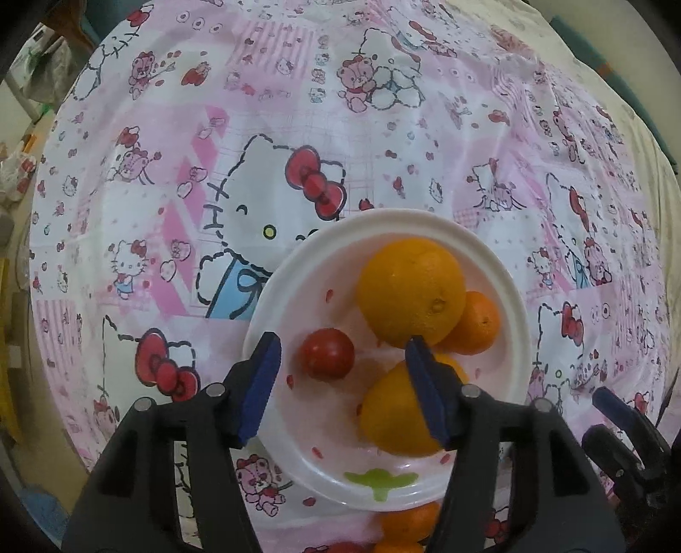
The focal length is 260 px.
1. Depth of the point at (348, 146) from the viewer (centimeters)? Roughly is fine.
About 19 cm.
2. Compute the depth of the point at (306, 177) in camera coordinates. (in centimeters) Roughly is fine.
It's 17 cm away.
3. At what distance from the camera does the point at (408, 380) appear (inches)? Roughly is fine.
The point at (408, 380) sits about 4 in away.
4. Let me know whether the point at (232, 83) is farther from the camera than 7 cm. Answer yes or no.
Yes
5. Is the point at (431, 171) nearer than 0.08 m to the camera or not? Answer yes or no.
No
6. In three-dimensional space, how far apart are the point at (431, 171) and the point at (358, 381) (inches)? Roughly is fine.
That's roughly 6 in.
